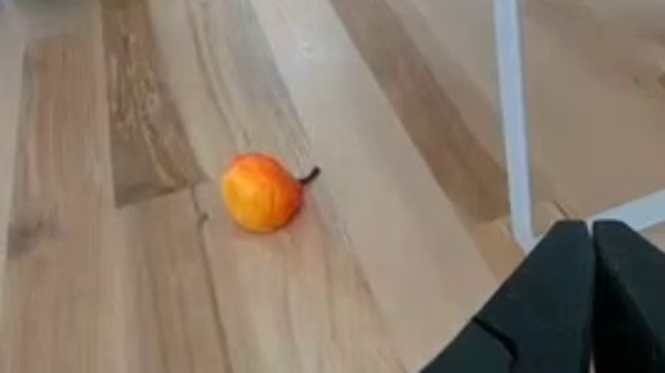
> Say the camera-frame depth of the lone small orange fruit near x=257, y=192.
34.2 cm
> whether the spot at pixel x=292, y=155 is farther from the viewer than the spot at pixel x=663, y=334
yes
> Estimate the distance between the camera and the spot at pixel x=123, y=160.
41.3 cm
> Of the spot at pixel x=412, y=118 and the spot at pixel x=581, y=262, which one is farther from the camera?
the spot at pixel x=412, y=118
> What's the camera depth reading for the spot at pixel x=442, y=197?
34.6 cm
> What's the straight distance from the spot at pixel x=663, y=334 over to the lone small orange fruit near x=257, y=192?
28.0 cm
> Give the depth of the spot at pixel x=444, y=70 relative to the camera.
42.0 cm
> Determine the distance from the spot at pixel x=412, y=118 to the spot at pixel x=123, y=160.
13.8 cm
